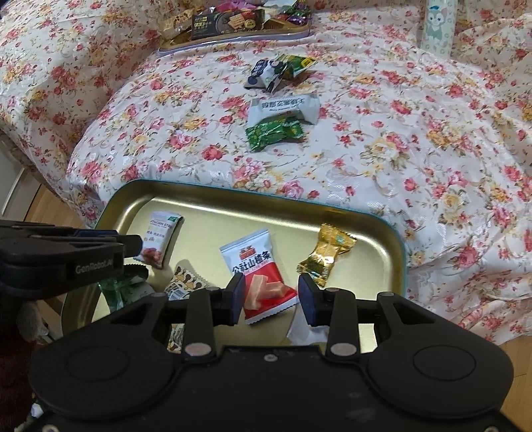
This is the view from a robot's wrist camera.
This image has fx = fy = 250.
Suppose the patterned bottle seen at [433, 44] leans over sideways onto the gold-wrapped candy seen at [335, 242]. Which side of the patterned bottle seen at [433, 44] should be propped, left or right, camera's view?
left
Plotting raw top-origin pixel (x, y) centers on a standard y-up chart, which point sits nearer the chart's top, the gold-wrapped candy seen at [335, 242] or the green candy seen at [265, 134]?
the gold-wrapped candy
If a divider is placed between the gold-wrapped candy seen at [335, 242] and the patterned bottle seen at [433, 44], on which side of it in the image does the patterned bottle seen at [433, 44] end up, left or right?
right
